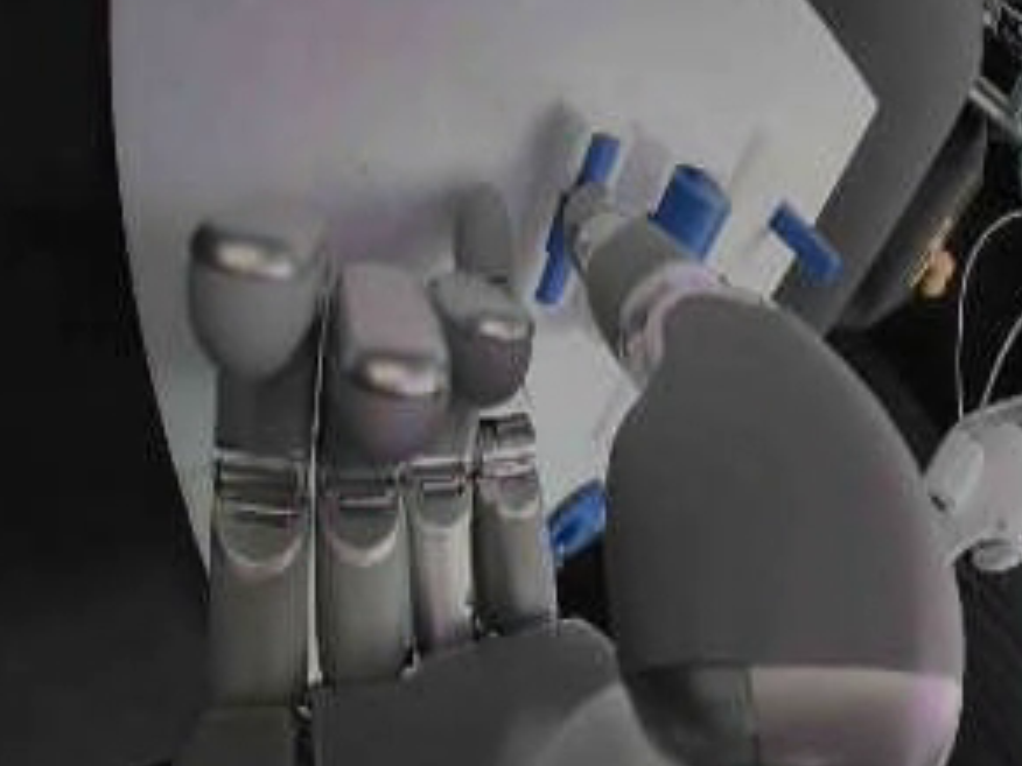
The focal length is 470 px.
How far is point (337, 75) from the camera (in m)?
0.090
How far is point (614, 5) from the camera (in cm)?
11.8
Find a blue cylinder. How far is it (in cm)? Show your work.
Pixel: (694, 208)
Edges: (662, 194), (722, 224)
Span in the image = sqrt((722 - 662)**2 + (224 - 194)**2) = 67 px
True span ~ 2.3 cm
Depth = focal length * true span / span in the image = 470 * 2.3 / 67 = 16.1 cm
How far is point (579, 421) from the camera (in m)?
0.261
